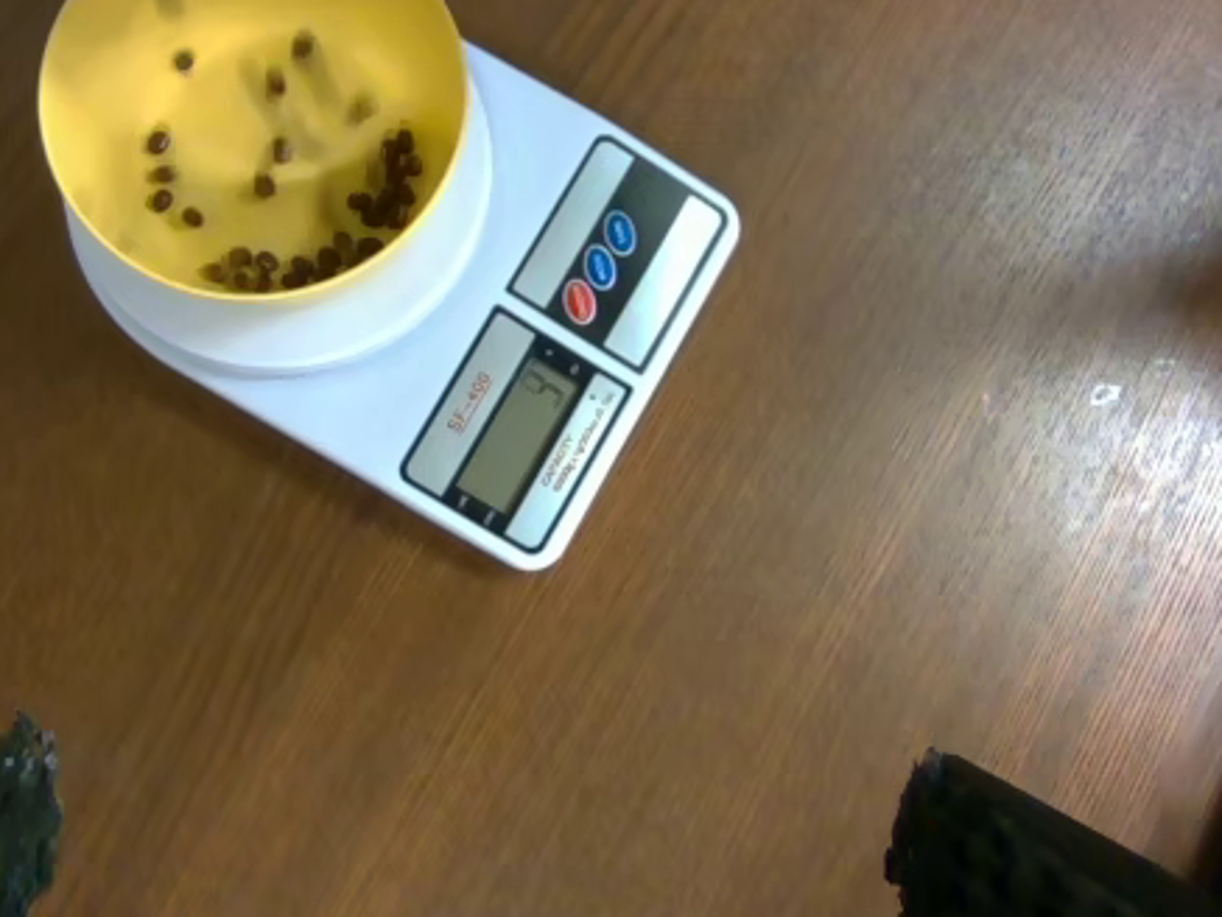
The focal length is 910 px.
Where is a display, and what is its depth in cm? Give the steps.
Pixel: (541, 392)
Endpoints: (481, 498), (555, 372)
Size in the image = √((555 − 481)² + (498 − 372)²) = 146 px
Real size ≈ 5.0 cm
Depth = focal length × real size / size in the image = 910 × 5.0 / 146 = 31.2 cm
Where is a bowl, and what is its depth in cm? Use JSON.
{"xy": [255, 90], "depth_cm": 29.9}
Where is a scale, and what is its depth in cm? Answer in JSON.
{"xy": [462, 378], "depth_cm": 30.9}
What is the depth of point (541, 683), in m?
0.319
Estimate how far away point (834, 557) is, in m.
0.328
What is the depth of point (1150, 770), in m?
0.323
